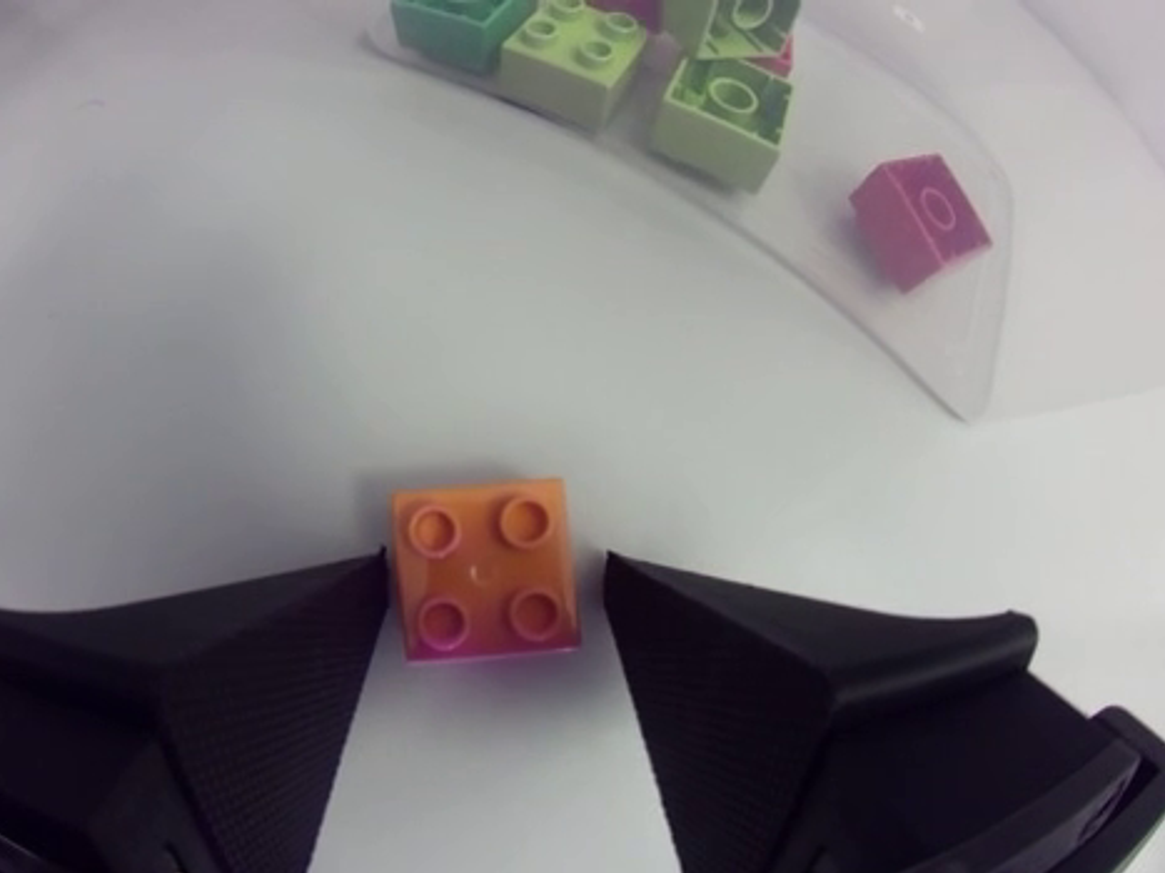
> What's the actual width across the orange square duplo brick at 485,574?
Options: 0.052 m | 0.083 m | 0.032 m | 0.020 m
0.032 m
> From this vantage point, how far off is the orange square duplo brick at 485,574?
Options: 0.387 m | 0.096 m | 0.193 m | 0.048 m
0.096 m
